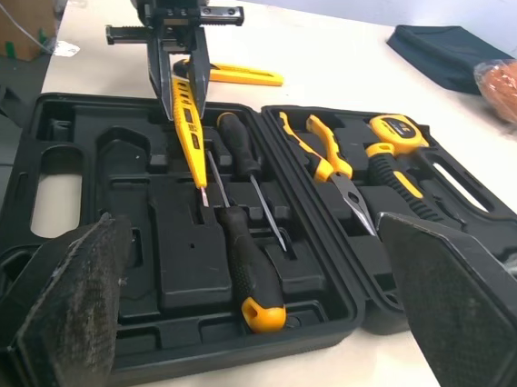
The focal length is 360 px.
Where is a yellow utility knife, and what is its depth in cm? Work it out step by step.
Position in the image: (186, 115)
Opposite edges: (181, 144), (203, 139)
Apparent size = √((203 − 181)² + (144 − 139)²) = 23 px
Real size ≈ 1.7 cm
Depth = focal length × real size ÷ apparent size = 360 × 1.7 ÷ 23 = 26.6 cm
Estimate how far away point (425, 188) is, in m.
0.302
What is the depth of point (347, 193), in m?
0.273
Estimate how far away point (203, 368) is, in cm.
16.0
